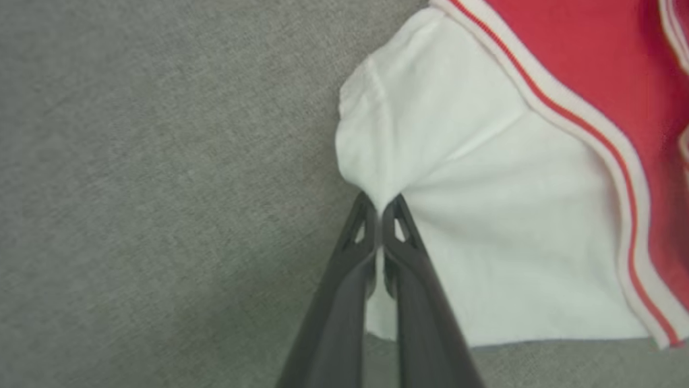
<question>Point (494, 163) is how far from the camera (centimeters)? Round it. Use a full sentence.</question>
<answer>Point (494, 163) is at a depth of 13 centimeters.</answer>
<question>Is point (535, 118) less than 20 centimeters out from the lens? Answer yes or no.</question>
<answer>yes</answer>
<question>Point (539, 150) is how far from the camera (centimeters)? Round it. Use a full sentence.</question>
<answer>Point (539, 150) sits 14 centimeters from the camera.</answer>
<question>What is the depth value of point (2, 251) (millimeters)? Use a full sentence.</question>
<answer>Point (2, 251) appears at a camera distance of 124 millimeters.</answer>
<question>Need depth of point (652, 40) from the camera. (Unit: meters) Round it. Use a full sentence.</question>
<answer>From the viewpoint of this photo, point (652, 40) is 0.15 meters away.</answer>
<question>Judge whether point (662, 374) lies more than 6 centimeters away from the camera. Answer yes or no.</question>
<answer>yes</answer>
